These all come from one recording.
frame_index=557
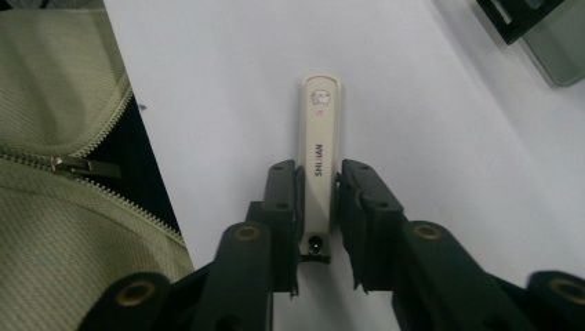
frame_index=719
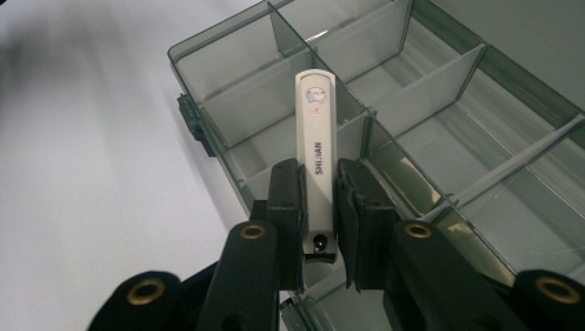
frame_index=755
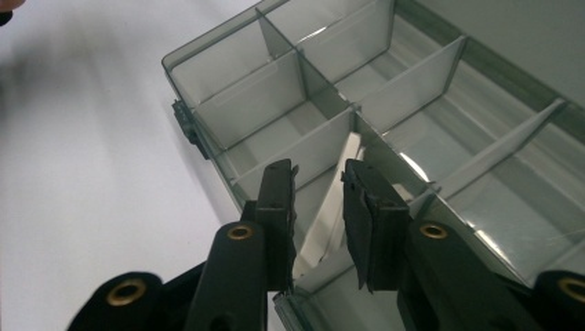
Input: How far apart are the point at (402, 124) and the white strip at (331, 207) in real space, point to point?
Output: 7.2 centimeters.
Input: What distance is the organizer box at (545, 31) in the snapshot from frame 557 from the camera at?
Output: 11.0 centimeters.
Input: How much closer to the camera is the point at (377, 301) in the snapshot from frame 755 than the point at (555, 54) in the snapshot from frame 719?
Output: 4.0 centimeters.
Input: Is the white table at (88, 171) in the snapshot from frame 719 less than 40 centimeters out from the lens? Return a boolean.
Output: True
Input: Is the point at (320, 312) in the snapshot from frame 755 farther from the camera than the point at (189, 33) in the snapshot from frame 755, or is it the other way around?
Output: The point at (189, 33) in the snapshot from frame 755.
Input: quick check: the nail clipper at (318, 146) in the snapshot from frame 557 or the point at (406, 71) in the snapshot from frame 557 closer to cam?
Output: The nail clipper at (318, 146) in the snapshot from frame 557.
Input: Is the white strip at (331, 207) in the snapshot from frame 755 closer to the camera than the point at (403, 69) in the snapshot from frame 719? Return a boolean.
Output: True
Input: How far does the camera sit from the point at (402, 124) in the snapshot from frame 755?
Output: 16.7 centimeters.
